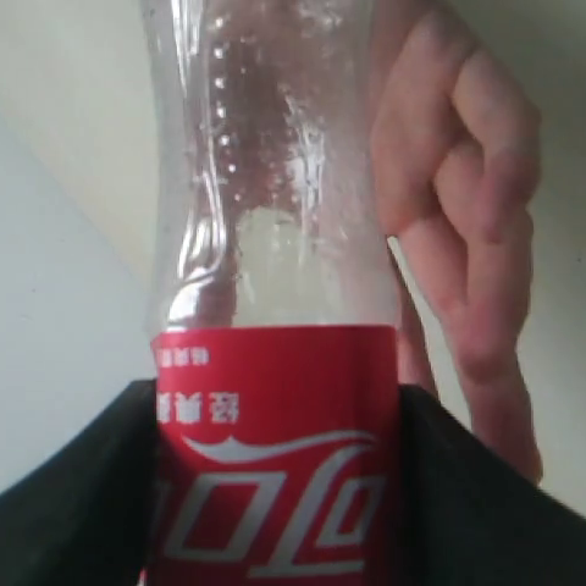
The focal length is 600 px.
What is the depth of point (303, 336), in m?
0.094
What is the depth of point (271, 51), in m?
0.114
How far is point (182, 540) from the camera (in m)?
0.090
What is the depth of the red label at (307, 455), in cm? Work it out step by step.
Real span ≈ 3.8 cm
Endpoints: (160, 455), (394, 455)
Apparent span = 394 - 160 = 234 px
Distance from the camera = focal length × real span / apparent span = 600 × 3.8 / 234 = 9.7 cm
